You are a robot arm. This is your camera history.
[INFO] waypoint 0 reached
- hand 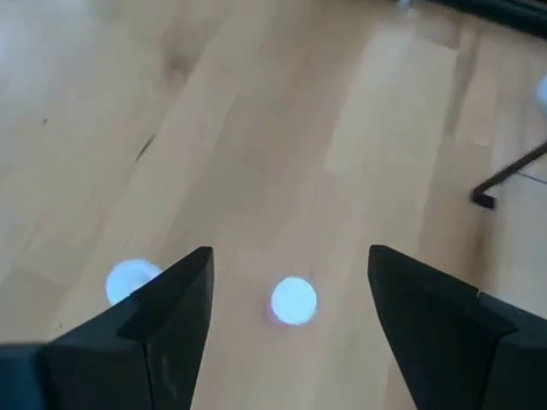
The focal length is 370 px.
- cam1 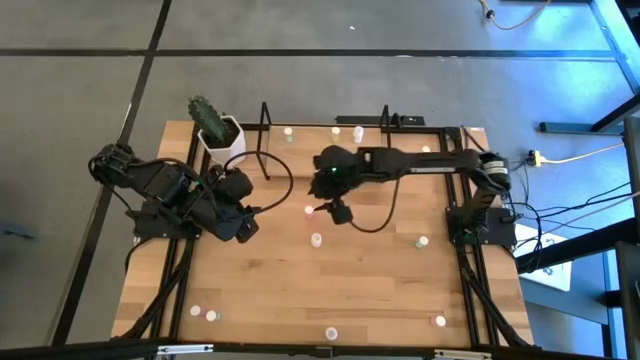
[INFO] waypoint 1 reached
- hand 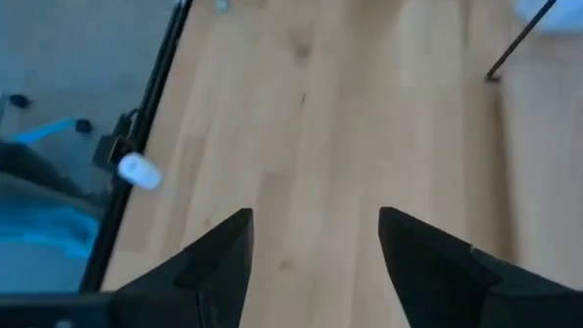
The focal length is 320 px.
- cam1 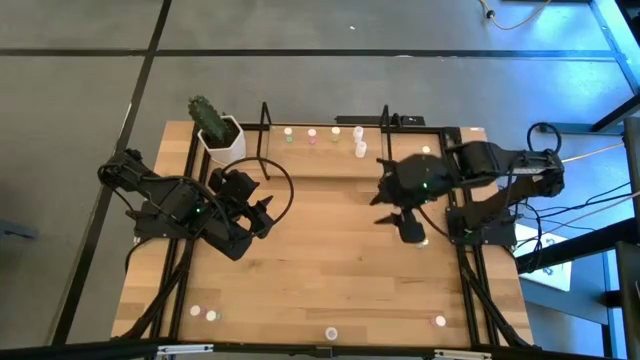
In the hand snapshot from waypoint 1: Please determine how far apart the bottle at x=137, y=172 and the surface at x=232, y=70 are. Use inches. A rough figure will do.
Roughly 9 inches.
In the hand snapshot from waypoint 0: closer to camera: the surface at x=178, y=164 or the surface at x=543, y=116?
The surface at x=178, y=164.
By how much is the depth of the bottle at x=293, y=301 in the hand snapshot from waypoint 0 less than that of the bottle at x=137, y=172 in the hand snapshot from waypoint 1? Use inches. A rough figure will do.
8 inches.
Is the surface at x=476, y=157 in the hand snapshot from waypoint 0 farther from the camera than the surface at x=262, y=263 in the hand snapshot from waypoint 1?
No.
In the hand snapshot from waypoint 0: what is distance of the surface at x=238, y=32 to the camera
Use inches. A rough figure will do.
Roughly 14 inches.
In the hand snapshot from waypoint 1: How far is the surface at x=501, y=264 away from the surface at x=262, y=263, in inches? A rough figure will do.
Roughly 15 inches.
